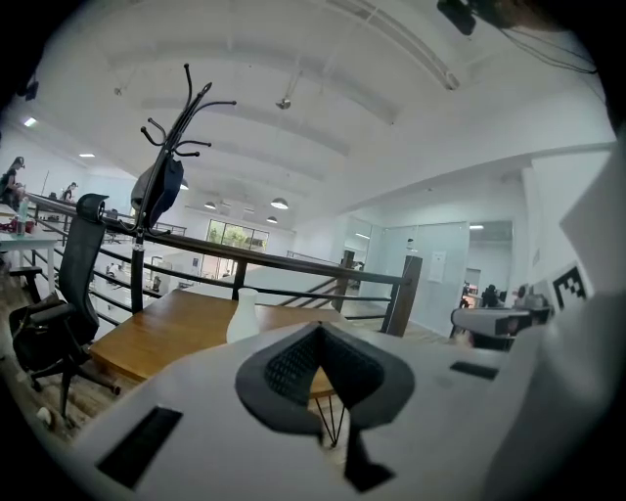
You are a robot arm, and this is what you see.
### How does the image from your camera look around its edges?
Dark and curved, with fisheye distortion.

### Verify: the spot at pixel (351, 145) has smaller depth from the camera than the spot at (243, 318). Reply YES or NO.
NO

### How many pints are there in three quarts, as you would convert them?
There are six pints in three quarts.

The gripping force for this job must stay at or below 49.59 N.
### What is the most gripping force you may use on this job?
49.59 N

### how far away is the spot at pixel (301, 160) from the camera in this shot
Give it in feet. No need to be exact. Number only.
12

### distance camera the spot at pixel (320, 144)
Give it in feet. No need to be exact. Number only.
10

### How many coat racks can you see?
There is one coat rack.

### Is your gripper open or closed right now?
Your gripper looks open, with a gap between its dark fingers.

